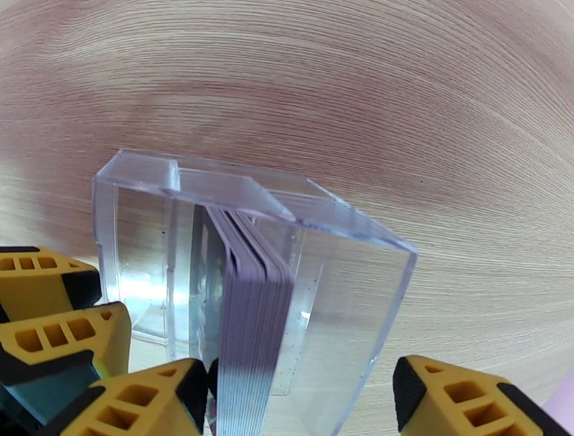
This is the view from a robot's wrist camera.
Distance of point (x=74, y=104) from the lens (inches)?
4.3 inches
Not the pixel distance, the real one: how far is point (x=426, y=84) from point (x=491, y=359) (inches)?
8.1 inches
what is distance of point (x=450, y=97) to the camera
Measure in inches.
4.8 inches
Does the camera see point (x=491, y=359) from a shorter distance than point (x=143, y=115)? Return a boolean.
False
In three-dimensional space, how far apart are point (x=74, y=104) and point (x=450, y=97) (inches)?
7.4 inches
